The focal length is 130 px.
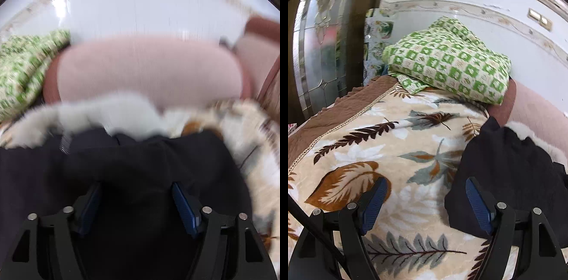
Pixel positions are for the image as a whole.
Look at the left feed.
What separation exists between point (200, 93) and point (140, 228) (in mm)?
391

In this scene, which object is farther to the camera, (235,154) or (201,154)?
(235,154)

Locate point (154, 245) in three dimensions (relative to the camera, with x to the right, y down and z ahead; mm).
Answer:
(12, 83, 79)

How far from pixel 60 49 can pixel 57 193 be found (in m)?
0.533

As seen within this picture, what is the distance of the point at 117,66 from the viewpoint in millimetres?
312

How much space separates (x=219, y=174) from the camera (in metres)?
0.123

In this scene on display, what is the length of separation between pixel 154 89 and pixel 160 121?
190 millimetres

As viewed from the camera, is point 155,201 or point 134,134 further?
point 134,134

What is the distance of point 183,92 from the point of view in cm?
35.5

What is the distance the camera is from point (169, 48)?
0.316 m

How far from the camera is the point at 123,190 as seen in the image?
10.6cm

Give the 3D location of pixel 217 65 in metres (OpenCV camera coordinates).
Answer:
(0.254, -0.249, 0.326)

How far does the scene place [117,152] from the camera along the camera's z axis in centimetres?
11.8

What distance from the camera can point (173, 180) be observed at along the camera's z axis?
0.112 m

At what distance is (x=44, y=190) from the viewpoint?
0.330ft

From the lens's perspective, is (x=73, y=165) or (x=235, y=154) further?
(x=235, y=154)

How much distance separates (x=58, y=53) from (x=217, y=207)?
576 mm
